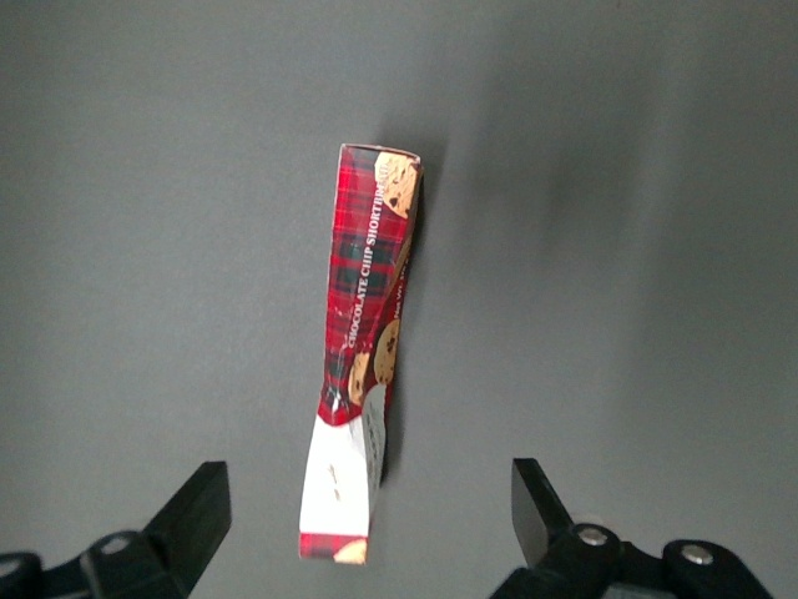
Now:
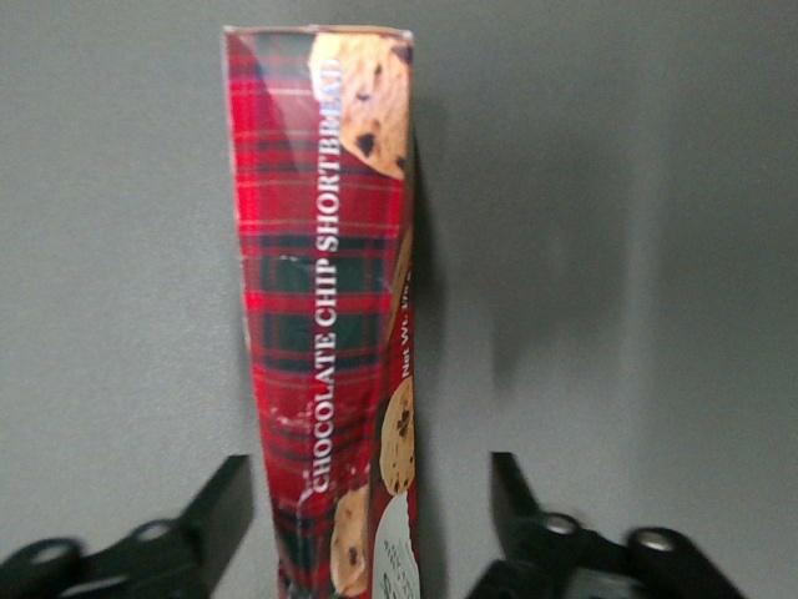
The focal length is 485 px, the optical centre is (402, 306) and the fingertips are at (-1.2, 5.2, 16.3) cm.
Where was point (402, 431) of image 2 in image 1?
[389, 348]
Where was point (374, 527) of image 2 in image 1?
[367, 388]
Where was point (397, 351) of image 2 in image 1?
[393, 301]
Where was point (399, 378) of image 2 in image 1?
[392, 317]
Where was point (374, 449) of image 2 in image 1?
[375, 341]
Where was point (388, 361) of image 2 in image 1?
[389, 303]
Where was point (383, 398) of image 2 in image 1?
[382, 321]
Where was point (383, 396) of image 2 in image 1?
[383, 320]
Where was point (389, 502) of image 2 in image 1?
[375, 385]
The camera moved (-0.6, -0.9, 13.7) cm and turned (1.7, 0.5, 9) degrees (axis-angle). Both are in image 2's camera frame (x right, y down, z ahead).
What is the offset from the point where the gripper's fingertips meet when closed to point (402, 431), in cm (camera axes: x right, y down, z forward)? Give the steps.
In image 1: (389, 348)
Lens distortion: small
Without the rotation = (389, 348) rotated by (-1.7, -0.5, -9) degrees = (393, 364)
Disparity in y = 364 - 431 = -67 px
Pixels from centre = 364 - 306 = 58 px
Depth = (focal length * move down - pixels from centre * move ahead) / disparity = (485 * (-0.9) - 58 * 13.7) / (-67) = (-436.5 - 794.6) / (-67) = -1231.1 / (-67) = 18.4 cm
Right of the camera = (x - centre x) * depth / focal length = (402 - 402) * 18.4 / 485 = 0.0 cm
Down from the camera = (y - centre y) * depth / focal length = (431 - 306) * 18.4 / 485 = 4.7 cm
Offset = (right, down, depth) - fingertips = (0.0, 4.7, 18.4) - (-1.2, 5.2, 16.3) = (1.2, -0.5, 2.1) cm
Between the fingers? no
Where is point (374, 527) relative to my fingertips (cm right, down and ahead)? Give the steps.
In image 1: (367, 388)
Lens distortion: small
Without the rotation = (367, 388) rotated by (-1.7, -0.5, -9) degrees = (377, 408)
Disparity in y = 408 - 527 = -119 px
Pixels from centre = 408 - 306 = 102 px
Depth = (focal length * move down - pixels from centre * move ahead) / disparity = (485 * (-0.9) - 102 * 13.7) / (-119) = (-436.5 - 1397.4) / (-119) = -1833.9 / (-119) = 15.4 cm
Right of the camera = (x - centre x) * depth / focal length = (374 - 402) * 15.4 / 485 = -0.9 cm
Down from the camera = (y - centre y) * depth / focal length = (527 - 306) * 15.4 / 485 = 7.0 cm
Offset = (right, down, depth) - fingertips = (-0.9, 7.0, 15.4) - (-1.2, 5.2, 16.3) = (0.3, 1.8, -0.9) cm
Between the fingers? maybe
